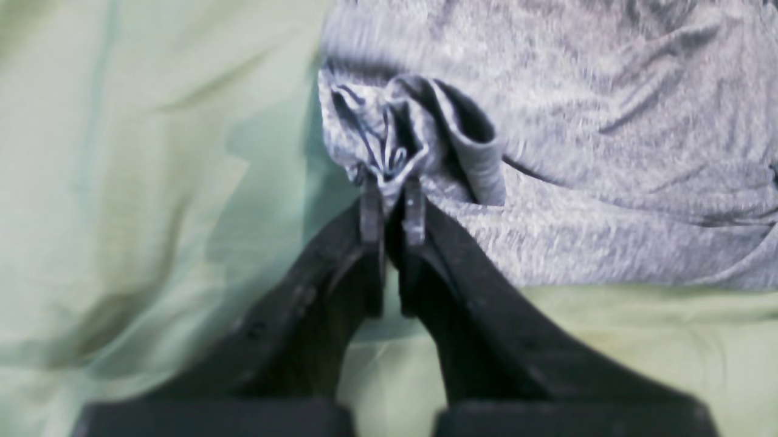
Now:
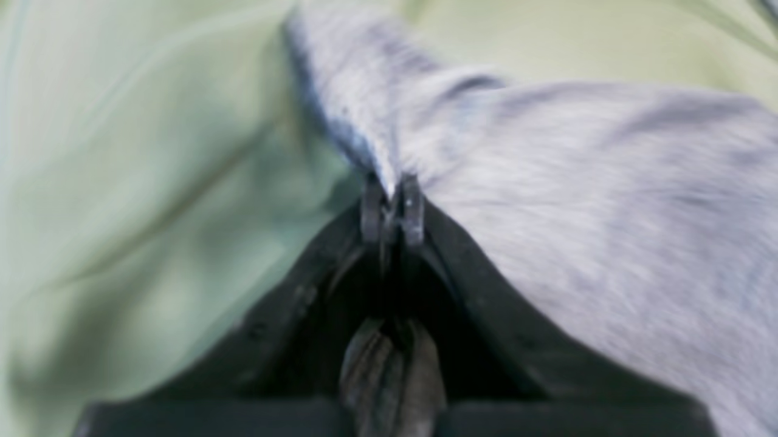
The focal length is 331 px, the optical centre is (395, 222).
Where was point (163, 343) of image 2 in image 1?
[241, 165]
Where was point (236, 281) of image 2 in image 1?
[293, 135]
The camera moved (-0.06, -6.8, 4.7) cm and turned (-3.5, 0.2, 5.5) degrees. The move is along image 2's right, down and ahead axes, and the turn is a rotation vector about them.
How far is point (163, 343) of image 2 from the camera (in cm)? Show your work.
Match in image 1: (241, 165)
Lens distortion: small
Without the rotation = (241, 165) rotated by (3.5, -0.2, -5.5) degrees = (232, 159)
Parallax in y = 159 − 343 = -184 px
Pixels from centre = 159 − 222 = -63 px
Depth = (focal length × move down − pixels from centre × move ahead) / parallax = (331 × (-6.8) − (-63) × 4.7) / (-184) = (-2250.8 − (-296.1)) / (-184) = -1954.7 / (-184) = 10.6 cm
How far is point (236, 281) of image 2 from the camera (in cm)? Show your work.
Match in image 1: (293, 135)
Lens distortion: small
Without the rotation = (293, 135) rotated by (3.5, -0.2, -5.5) degrees = (281, 123)
Parallax in y = 123 − 281 = -158 px
Pixels from centre = 123 − 222 = -99 px
Depth = (focal length × move down − pixels from centre × move ahead) / parallax = (331 × (-6.8) − (-99) × 4.7) / (-158) = (-2250.8 − (-465.3)) / (-158) = -1785.5 / (-158) = 11.3 cm
